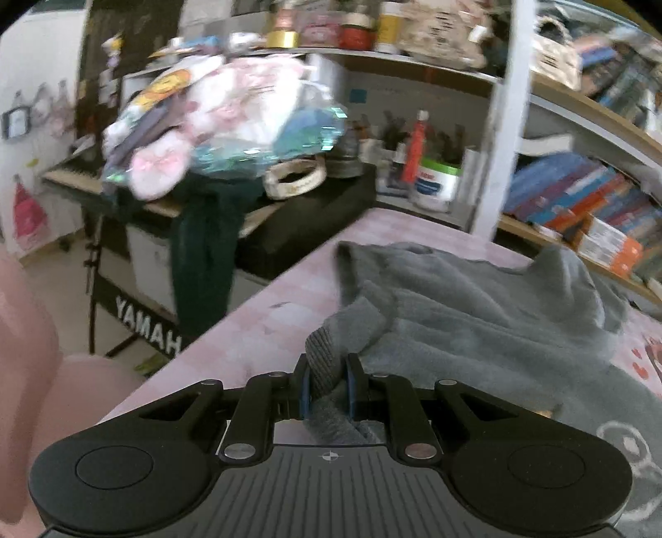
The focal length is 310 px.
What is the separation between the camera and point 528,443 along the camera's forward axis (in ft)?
0.177

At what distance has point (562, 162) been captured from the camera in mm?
455

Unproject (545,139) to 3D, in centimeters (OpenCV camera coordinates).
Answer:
(38.9, -26.8, 41.6)

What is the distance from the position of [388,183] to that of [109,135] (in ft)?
1.788

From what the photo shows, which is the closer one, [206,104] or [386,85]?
[206,104]

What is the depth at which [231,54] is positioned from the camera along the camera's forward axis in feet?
1.929

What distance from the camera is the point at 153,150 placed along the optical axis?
1.033 ft

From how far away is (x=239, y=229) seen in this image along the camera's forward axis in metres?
0.336

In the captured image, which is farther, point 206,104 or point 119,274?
point 119,274

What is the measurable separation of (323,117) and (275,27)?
1.388ft

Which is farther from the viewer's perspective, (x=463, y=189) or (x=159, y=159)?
(x=463, y=189)

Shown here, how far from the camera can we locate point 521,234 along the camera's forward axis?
1.632ft

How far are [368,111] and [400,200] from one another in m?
0.347

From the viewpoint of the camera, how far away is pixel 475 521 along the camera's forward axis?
0.120ft

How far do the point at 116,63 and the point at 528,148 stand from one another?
1831 millimetres

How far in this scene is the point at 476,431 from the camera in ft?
0.203

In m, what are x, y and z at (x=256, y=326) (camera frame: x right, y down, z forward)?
(-0.058, 0.031, 0.230)

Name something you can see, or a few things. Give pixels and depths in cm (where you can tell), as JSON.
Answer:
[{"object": "pink cartoon desk mat", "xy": [257, 327], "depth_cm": 22.9}, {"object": "cluttered Yamaha keyboard stand", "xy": [149, 327], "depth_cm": 76.5}, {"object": "grey fleece sweatshirt", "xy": [476, 319]}]
